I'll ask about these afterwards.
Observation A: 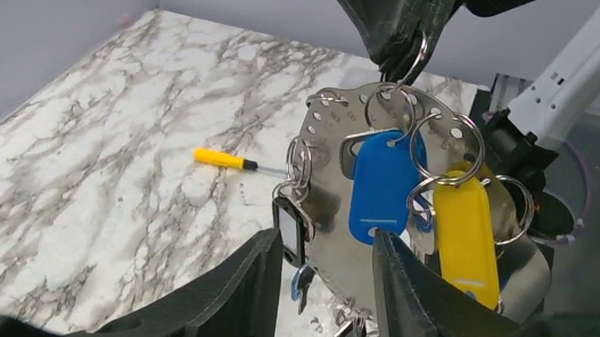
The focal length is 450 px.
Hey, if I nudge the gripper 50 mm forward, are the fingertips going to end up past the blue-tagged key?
yes
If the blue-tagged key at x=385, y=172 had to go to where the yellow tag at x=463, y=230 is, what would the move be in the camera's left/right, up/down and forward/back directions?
25 mm right, 19 mm down, 11 mm back
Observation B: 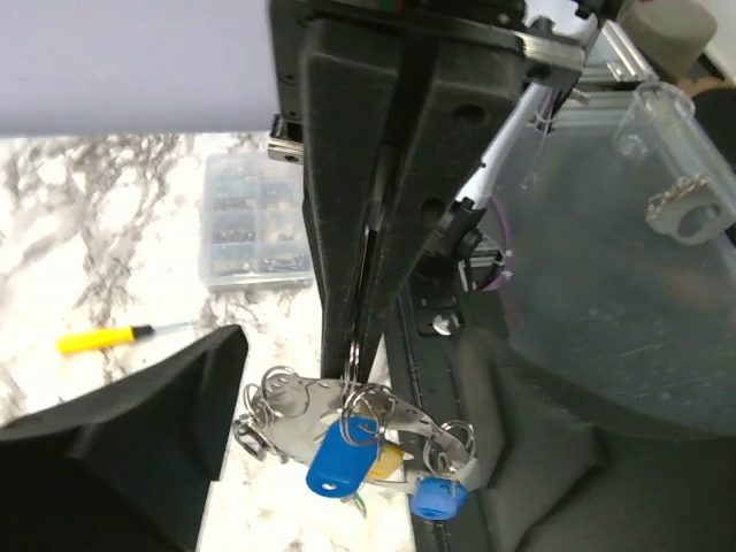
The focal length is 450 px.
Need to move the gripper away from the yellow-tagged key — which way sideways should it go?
left
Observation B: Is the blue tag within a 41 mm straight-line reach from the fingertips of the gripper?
no
